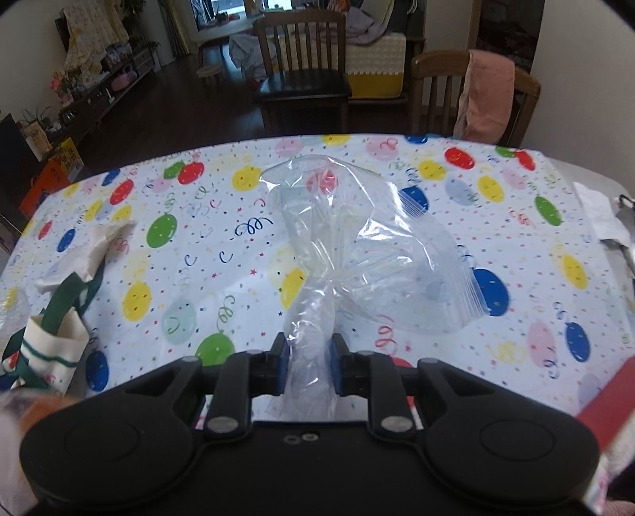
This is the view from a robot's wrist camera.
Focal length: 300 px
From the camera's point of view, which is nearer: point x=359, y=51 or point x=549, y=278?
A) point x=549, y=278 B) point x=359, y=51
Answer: A
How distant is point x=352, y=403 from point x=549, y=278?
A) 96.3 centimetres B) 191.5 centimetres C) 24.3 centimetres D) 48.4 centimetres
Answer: C
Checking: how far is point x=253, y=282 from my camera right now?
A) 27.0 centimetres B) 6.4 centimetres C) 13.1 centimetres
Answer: A
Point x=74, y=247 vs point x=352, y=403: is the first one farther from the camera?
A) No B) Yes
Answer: B
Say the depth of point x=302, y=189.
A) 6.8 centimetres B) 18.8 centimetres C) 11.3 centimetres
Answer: B
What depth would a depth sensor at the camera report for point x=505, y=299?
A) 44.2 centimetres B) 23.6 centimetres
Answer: B
